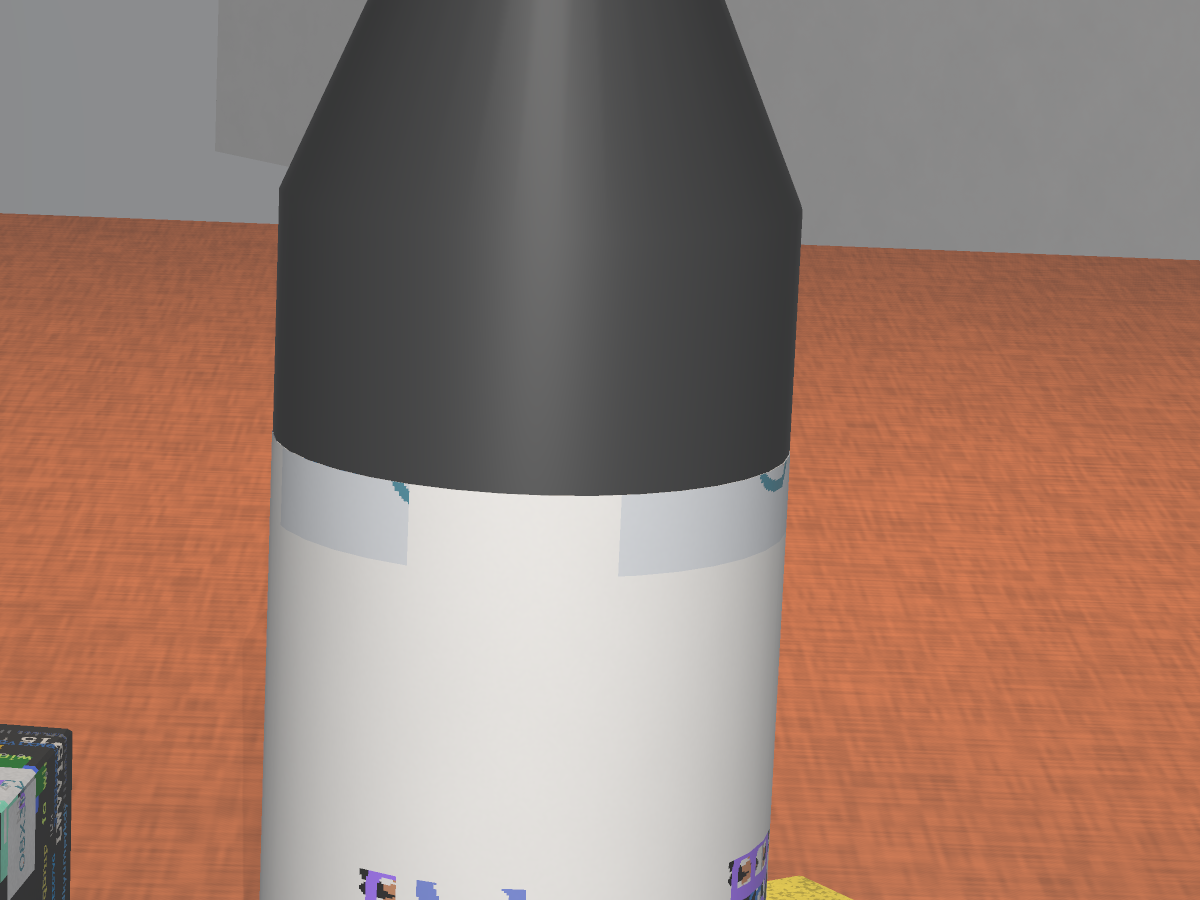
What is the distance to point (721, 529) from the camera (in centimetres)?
57.3

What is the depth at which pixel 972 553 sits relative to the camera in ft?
3.899

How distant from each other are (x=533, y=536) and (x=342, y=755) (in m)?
0.045

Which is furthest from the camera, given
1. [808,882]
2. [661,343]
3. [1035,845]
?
[1035,845]

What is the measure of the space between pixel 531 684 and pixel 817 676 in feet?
1.595

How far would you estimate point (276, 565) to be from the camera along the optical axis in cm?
58.9

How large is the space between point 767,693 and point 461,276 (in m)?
0.083

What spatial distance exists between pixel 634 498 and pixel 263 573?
574mm

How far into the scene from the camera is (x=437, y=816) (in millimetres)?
571

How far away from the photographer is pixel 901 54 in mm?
5135

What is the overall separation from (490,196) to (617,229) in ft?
0.059

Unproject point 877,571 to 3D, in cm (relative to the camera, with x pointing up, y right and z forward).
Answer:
(-3.5, 7.9, 116.2)

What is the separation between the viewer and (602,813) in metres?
0.572

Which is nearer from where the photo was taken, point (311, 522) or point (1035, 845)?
point (311, 522)

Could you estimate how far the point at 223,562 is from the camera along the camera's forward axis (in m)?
1.138

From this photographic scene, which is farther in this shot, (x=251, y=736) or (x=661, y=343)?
(x=251, y=736)

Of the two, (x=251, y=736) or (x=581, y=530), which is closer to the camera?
(x=581, y=530)

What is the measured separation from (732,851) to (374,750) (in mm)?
55

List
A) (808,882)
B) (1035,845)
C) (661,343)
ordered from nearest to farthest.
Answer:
(661,343) → (808,882) → (1035,845)

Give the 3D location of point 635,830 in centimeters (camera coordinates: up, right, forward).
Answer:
(-5.4, 0.5, 57.4)

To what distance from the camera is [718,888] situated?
58.7 centimetres

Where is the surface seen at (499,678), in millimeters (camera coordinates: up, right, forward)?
(-32, -14, 565)

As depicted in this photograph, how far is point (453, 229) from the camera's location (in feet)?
1.818
